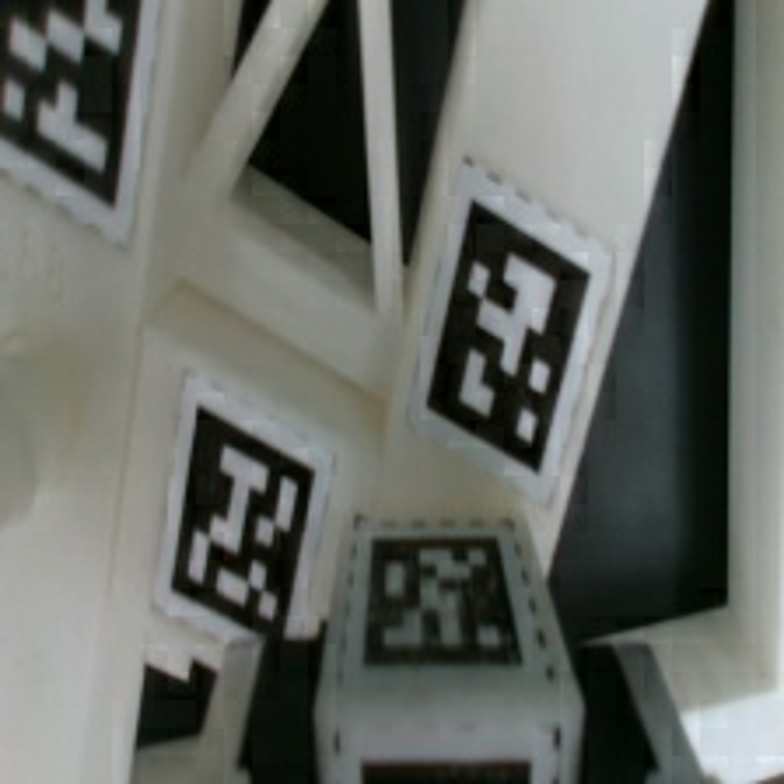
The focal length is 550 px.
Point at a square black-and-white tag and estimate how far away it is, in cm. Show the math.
Pixel: (250, 491)
Opposite edges: (168, 502), (320, 525)
Apparent size = sqrt((320 - 168)**2 + (525 - 502)**2) = 154 px
Actual size ~ 2.5 cm
Depth = focal length * actual size / apparent size = 550 * 2.5 / 154 = 8.9 cm
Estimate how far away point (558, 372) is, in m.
0.087
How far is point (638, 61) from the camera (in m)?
0.079
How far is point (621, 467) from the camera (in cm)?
19.6
